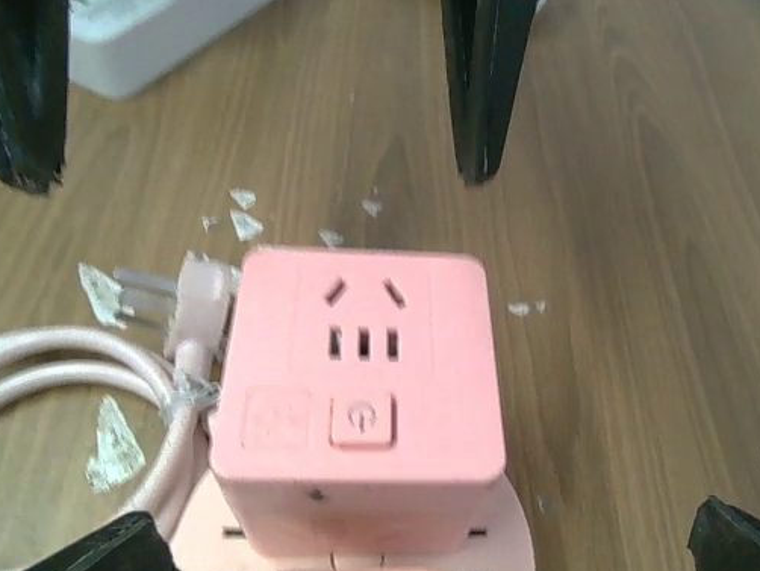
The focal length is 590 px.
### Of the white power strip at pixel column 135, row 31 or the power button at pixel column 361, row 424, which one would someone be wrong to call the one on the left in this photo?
the power button

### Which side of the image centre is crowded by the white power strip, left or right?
left

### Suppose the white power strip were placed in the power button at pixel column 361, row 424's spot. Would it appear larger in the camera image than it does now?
yes

